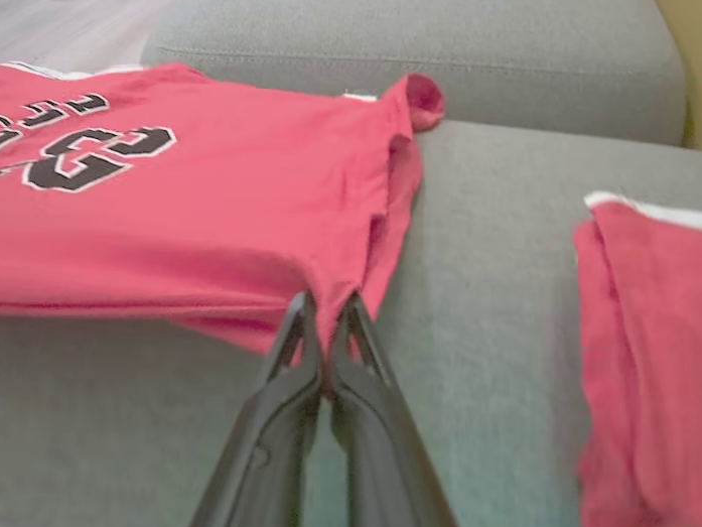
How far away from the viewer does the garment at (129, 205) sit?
Looks like 8.3 inches.

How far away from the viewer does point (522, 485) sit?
Looks like 6.1 inches.

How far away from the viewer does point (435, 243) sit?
Looks like 9.0 inches.

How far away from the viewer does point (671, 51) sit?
Looks like 18.0 inches.

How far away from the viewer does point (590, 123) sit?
Looks like 17.5 inches.

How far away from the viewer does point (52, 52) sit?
Looks like 48.7 inches.

